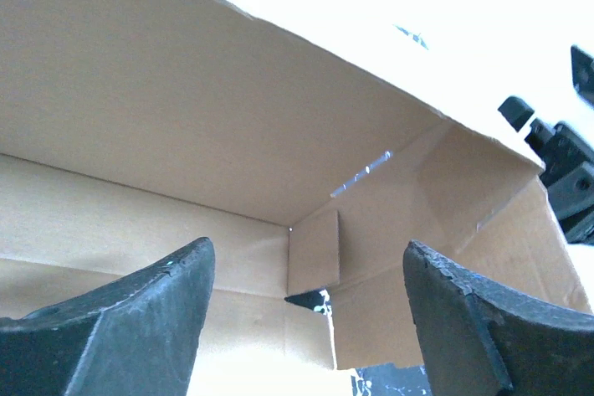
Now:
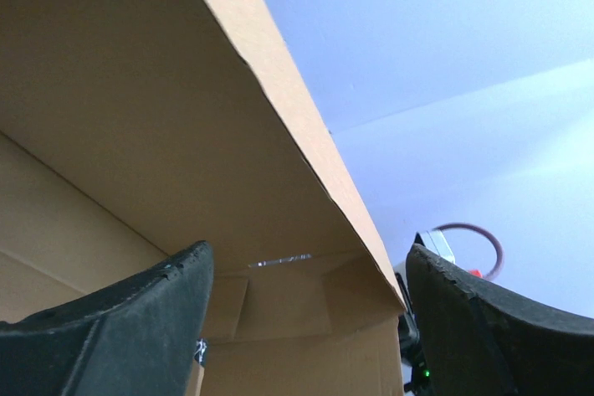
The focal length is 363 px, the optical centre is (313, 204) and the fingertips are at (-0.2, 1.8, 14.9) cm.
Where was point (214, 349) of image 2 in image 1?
[336, 298]
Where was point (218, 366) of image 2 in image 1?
[344, 315]
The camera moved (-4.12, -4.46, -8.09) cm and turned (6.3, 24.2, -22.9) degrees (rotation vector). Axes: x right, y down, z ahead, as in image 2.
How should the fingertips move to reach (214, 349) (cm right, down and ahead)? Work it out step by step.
In image 1: (336, 298)
Lens distortion: small
With the camera's turn undone = (336, 298) rotated by (-6.3, -24.2, 22.9) degrees = (125, 321)
Disparity in x = 125 − 214 = -89 px
Pixels from centre = 125 − 313 = -188 px
Depth = (focal length × move right − pixels from centre × move ahead) ÷ disparity = (363 × (-4.12) − (-188) × (-8.09)) ÷ (-89) = (-1495.56 − 1520.92) ÷ (-89) = -3016.48 ÷ (-89) = 33.9 cm
Right of the camera ≈ -9.3 cm
Down from the camera ≈ 13.7 cm
Offset = (right, down, depth) − fingertips = (-9.3, 13.7, 33.9) − (-0.2, 1.8, 14.9) = (-9.1, 11.9, 19.0) cm
Between the fingers? no
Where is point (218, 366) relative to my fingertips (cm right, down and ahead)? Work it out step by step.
In image 1: (344, 315)
Lens distortion: small
With the camera's turn undone = (344, 315) rotated by (-6.3, -24.2, 22.9) degrees = (125, 342)
Disparity in x = 125 − 218 = -93 px
Pixels from centre = 125 − 313 = -188 px
Depth = (focal length × move right − pixels from centre × move ahead) ÷ disparity = (363 × (-4.12) − (-188) × (-8.09)) ÷ (-93) = (-1495.56 − 1520.92) ÷ (-93) = -3016.48 ÷ (-93) = 32.4 cm
Right of the camera = (x − centre x) × depth ÷ focal length = (218 − 313) × 32.4 ÷ 363 = -8.5 cm
Down from the camera = (y − centre y) × depth ÷ focal length = (366 − 204) × 32.4 ÷ 363 = 14.5 cm
Offset = (right, down, depth) − fingertips = (-8.5, 14.5, 32.4) − (-0.2, 1.8, 14.9) = (-8.3, 12.7, 17.5) cm
Between the fingers? no
